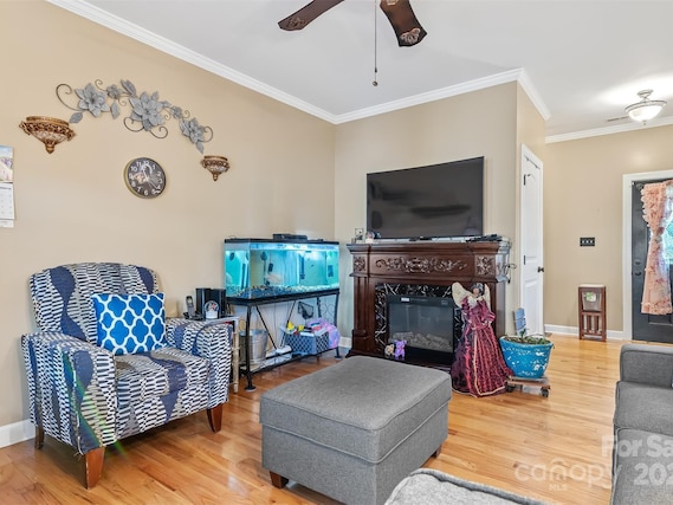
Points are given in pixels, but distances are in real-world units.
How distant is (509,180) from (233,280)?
8.23 feet

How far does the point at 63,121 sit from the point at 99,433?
177cm

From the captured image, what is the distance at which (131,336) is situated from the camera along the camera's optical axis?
93.2 inches

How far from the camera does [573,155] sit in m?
5.03

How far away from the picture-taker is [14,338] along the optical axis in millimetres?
2289

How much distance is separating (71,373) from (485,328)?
265cm

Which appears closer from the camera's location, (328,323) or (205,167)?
(205,167)

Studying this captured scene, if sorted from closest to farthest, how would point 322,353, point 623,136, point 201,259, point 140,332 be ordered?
1. point 140,332
2. point 201,259
3. point 322,353
4. point 623,136

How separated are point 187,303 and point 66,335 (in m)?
0.88

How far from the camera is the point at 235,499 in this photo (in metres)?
1.74

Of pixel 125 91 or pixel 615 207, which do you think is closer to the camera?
pixel 125 91

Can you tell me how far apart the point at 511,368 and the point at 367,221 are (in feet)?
6.54

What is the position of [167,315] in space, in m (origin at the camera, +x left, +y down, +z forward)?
(1.25, 0.46, 2.97)

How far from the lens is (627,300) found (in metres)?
4.65

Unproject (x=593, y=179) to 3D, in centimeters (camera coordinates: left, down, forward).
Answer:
(-320, -91, 487)

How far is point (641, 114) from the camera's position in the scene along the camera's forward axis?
3.69 meters

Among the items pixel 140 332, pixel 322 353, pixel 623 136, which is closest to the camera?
pixel 140 332

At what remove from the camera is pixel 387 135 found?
13.7 feet

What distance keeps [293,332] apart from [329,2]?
9.01 ft

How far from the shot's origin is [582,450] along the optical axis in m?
2.11

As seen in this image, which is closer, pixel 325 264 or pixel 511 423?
pixel 511 423

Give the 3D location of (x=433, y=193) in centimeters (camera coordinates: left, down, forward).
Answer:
(-92, -56, 374)

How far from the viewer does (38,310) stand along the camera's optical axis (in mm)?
2248
